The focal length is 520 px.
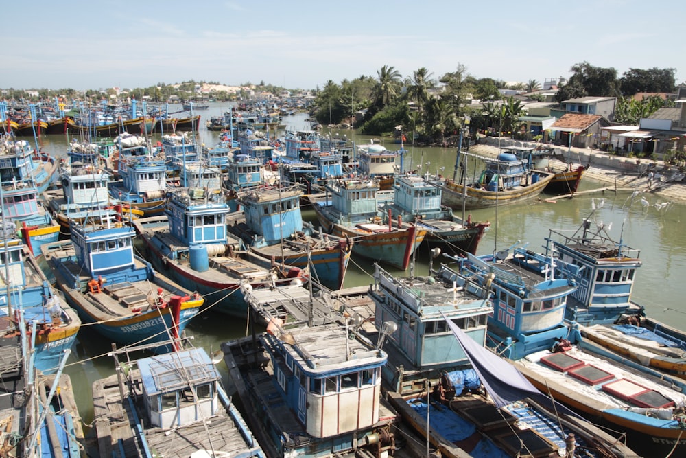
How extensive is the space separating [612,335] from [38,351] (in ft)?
54.0

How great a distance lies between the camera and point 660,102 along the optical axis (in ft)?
198

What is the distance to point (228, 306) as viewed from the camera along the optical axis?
62.7 feet

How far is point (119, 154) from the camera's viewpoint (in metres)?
43.8

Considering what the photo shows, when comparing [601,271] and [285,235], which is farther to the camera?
[285,235]

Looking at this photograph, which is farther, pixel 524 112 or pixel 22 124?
pixel 22 124

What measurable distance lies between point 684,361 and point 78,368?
705 inches

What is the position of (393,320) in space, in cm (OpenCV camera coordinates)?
(129, 233, 1321)

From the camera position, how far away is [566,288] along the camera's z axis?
46.6 ft

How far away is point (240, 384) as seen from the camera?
1267 centimetres

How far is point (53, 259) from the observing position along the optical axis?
21.6 metres

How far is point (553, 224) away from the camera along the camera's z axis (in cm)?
3459

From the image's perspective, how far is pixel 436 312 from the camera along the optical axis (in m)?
11.9

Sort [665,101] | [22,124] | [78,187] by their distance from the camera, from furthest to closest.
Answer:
[22,124]
[665,101]
[78,187]

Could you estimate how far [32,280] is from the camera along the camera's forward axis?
18.5m

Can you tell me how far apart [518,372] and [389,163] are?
2825 cm

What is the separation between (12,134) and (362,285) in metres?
50.9

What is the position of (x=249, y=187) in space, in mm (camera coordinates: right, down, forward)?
(-5832, -2563, 32156)

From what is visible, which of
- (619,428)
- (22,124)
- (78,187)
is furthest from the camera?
(22,124)

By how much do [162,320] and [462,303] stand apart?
878 centimetres

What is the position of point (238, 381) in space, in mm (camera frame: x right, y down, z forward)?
(-2593, 3774, 12797)

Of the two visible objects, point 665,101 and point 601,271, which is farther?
point 665,101

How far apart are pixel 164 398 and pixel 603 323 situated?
13.6 meters
